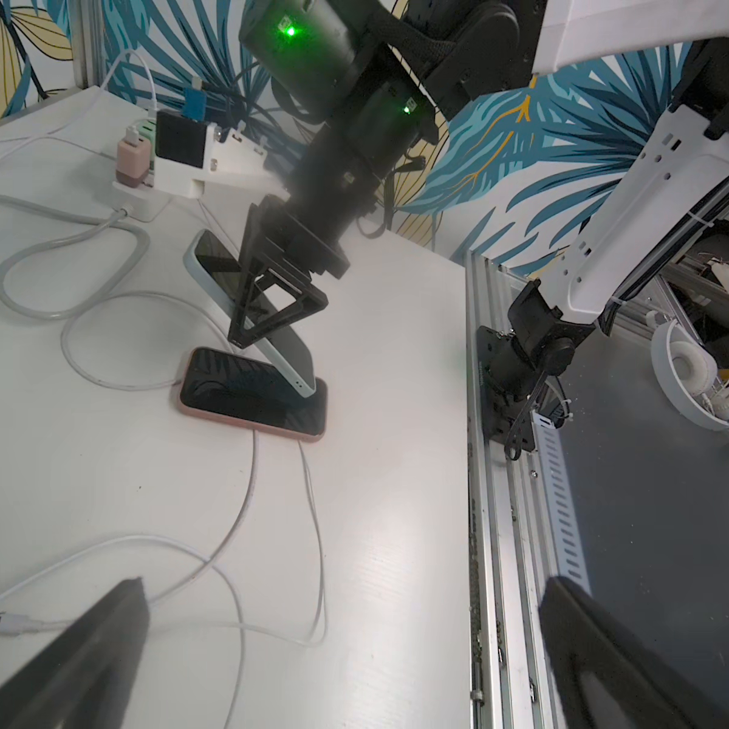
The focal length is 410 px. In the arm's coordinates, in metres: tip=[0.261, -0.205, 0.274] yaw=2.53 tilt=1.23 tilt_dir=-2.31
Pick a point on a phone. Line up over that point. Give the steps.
Phone: pixel (236, 390)
Going straight down, the gripper lands at: (215, 702)
Error right in the picture ≈ -0.028 m (as if seen from straight overhead; perspective puts the point's pixel right of the landing spot)
Error up in the picture ≈ 0.232 m
Picture right, in the arm's axes = (cos(yaw), sin(yaw)) = (cos(2.53), sin(2.53)) = (-0.819, 0.574)
Picture up, in the arm's axes = (-sin(yaw), cos(yaw)) = (-0.574, -0.819)
Move = error right × picture right + error up × picture up = -0.028 × (-0.819, 0.574) + 0.232 × (-0.574, -0.819) = (-0.110, -0.206) m
Target = tip + move = (0.261, -0.205) + (-0.110, -0.206) = (0.151, -0.411) m
Length of the move = √((-0.110)² + (-0.206)²) = 0.234 m
Lined up before moving (within 0.02 m)? 0.234 ≥ 0.02, so no
